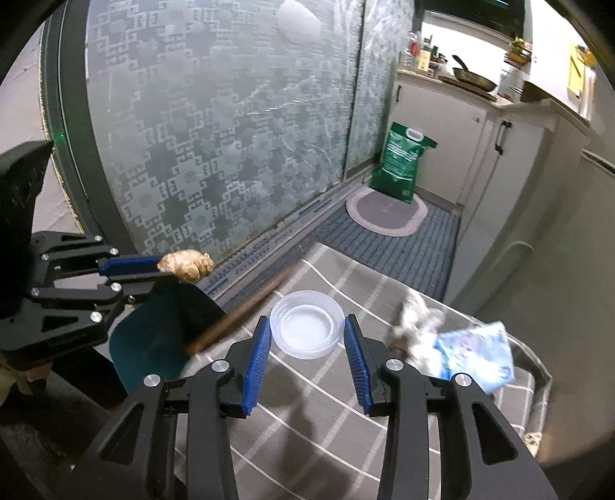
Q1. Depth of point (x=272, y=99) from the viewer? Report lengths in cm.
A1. 49.4 centimeters

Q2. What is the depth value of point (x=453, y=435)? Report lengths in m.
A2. 0.045 meters

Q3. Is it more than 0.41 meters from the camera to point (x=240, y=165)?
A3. yep

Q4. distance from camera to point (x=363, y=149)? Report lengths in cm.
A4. 118.9 centimeters

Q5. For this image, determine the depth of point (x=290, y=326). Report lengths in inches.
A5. 5.0 inches

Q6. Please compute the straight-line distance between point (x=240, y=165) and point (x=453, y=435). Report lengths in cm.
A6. 60.8 centimeters

